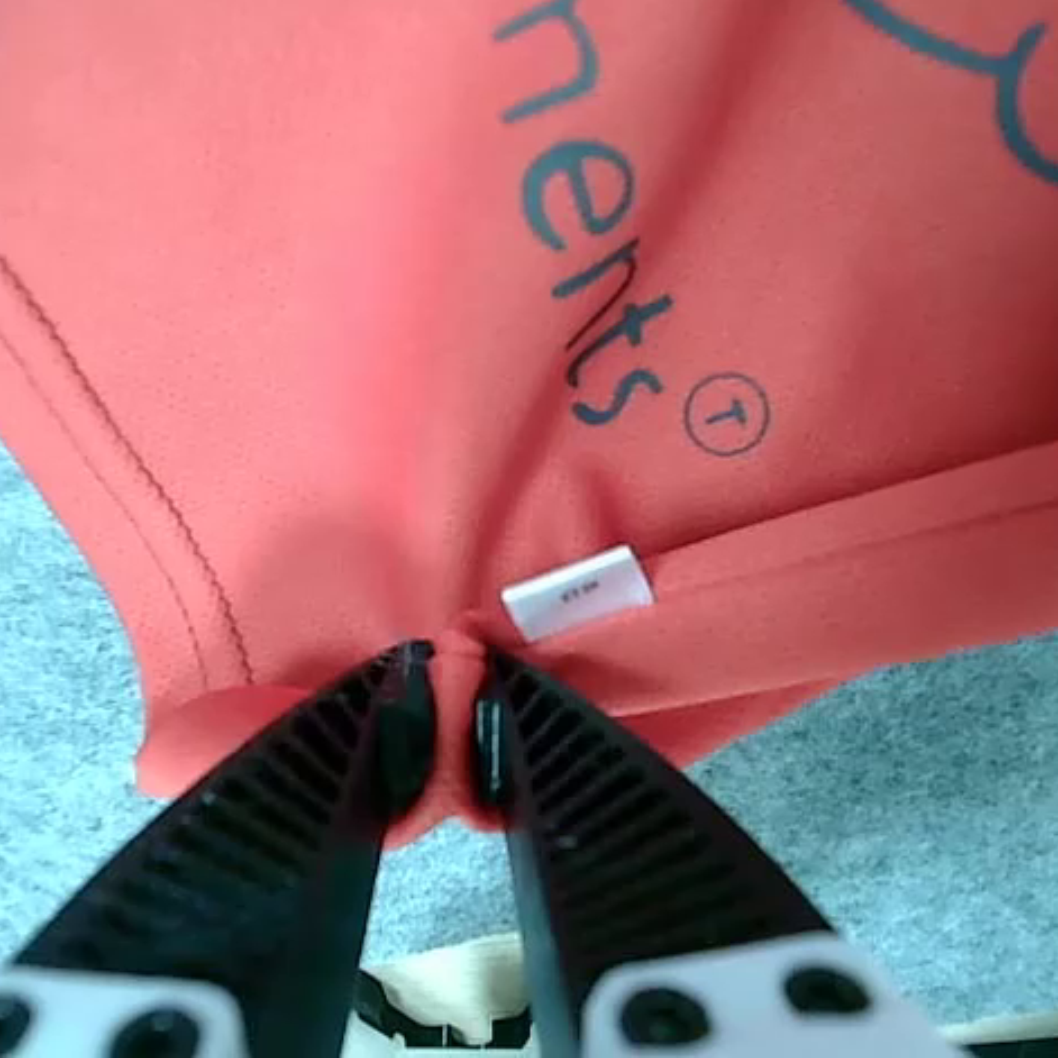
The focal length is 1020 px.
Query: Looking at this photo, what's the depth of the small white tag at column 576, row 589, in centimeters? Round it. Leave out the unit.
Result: 15
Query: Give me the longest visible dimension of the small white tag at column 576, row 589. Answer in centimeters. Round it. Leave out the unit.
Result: 2
